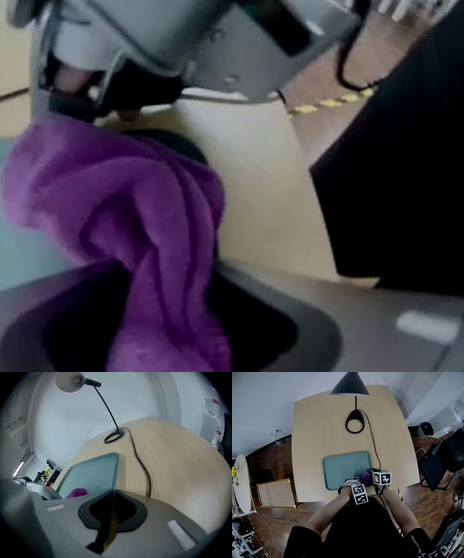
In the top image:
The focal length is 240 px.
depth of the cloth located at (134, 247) 3 inches.
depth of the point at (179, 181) 4 inches.
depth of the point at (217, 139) 6 inches.
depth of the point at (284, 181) 6 inches.
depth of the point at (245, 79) 4 inches.
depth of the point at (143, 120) 6 inches.
